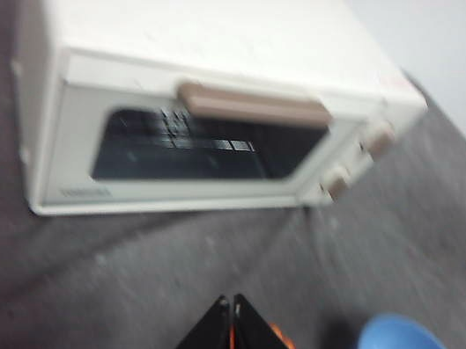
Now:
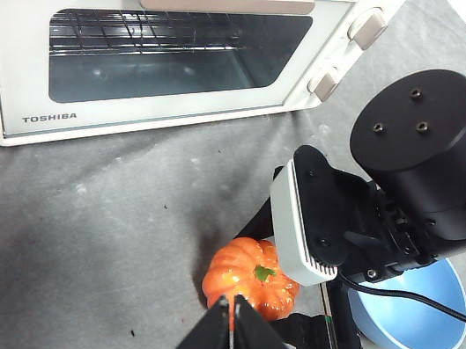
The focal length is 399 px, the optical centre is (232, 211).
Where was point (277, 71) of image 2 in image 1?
[292, 168]
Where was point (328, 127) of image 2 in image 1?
[337, 222]
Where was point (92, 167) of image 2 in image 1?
[114, 240]
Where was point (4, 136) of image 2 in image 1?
[41, 206]
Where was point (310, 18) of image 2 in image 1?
[325, 127]
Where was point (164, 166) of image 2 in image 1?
[180, 245]
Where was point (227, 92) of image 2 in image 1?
[246, 183]
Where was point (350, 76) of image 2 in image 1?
[359, 178]
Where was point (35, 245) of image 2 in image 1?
[49, 309]
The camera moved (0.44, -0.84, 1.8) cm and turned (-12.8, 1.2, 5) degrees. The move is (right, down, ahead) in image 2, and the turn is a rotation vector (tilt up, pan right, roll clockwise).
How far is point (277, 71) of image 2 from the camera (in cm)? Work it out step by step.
In image 1: (292, 168)
Lens distortion: small
With the camera's turn undone = (292, 168) rotated by (12.8, -1.2, -5) degrees = (278, 69)
Parallax in y = 69 - 71 = -2 px, too small to triangulate
Depth: about 41.3 cm
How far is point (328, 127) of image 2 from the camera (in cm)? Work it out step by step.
In image 1: (337, 222)
Lens distortion: small
With the camera's turn undone = (337, 222) rotated by (12.8, -1.2, -5) degrees = (327, 123)
Parallax in y = 123 - 127 = -4 px, too small to triangulate
Depth: about 54.2 cm
